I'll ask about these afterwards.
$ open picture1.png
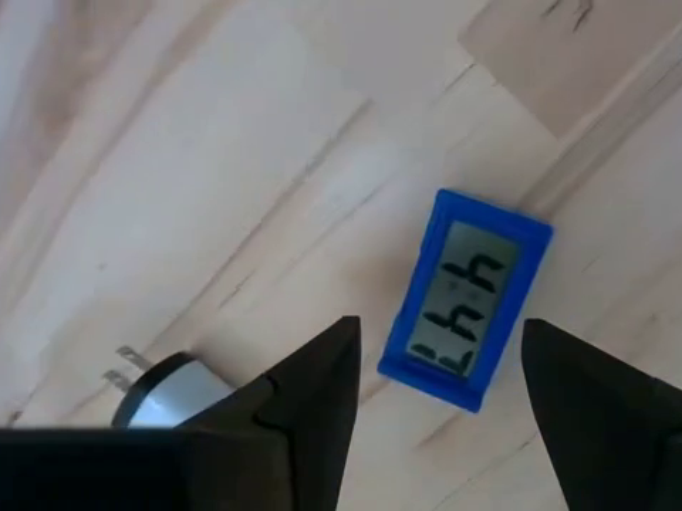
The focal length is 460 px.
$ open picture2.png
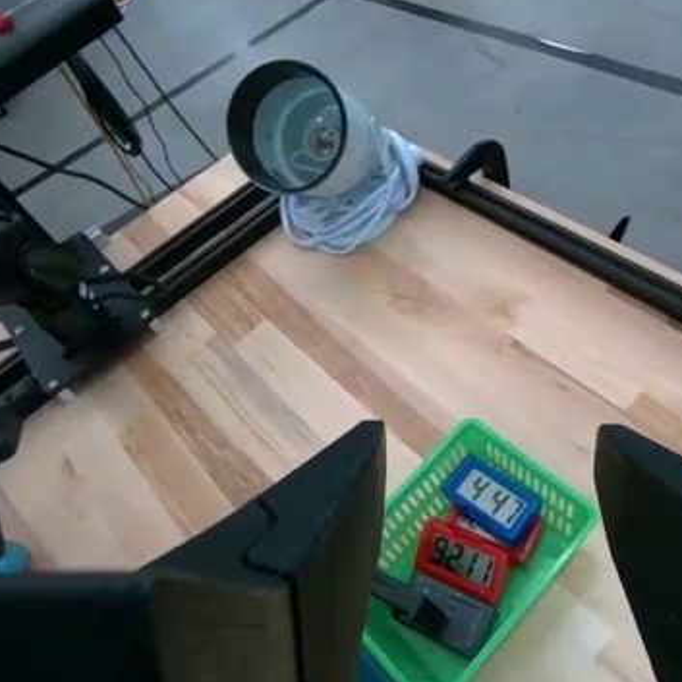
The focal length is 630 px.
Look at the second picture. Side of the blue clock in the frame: right.
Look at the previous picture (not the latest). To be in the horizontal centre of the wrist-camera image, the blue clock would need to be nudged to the left.
